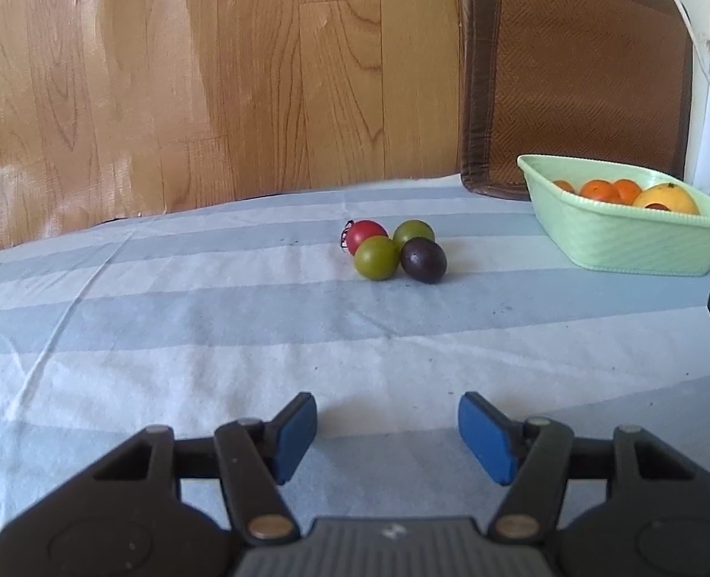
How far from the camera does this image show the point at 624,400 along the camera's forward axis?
15.7cm

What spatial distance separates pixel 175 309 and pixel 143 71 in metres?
0.328

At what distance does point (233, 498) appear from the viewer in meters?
0.068

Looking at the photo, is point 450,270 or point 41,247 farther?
point 41,247

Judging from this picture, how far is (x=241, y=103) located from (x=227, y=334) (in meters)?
0.315

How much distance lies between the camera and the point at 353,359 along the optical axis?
19.7cm

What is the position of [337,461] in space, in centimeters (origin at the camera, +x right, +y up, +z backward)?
(-0.8, -6.4, -14.6)

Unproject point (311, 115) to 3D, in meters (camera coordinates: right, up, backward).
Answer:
(-0.051, 0.195, -0.444)

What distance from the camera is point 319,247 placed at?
1.029ft

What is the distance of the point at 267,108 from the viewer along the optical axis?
0.432m

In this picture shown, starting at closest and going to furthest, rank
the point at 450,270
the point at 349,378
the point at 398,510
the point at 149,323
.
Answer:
the point at 398,510 → the point at 349,378 → the point at 149,323 → the point at 450,270

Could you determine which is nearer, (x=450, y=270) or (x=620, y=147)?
(x=450, y=270)

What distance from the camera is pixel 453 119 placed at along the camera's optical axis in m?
0.457

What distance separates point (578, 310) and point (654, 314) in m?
0.055

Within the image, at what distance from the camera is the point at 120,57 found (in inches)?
14.77

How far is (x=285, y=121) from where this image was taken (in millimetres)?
443

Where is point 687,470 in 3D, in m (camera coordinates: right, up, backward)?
(0.064, -0.035, -0.056)

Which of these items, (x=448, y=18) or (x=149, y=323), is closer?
(x=149, y=323)

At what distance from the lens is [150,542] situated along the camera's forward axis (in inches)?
1.96

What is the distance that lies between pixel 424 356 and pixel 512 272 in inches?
4.27

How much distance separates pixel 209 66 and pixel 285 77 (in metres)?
0.088

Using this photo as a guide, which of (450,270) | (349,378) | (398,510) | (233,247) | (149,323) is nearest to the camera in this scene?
(398,510)

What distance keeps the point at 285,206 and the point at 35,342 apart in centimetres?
28.2
